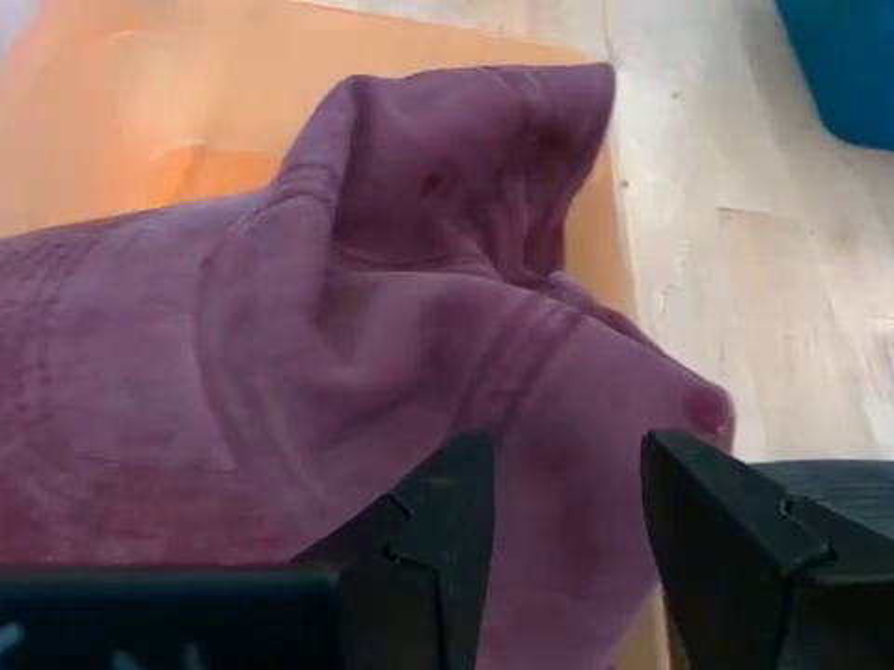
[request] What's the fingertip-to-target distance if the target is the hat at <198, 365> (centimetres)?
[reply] 8.7 cm
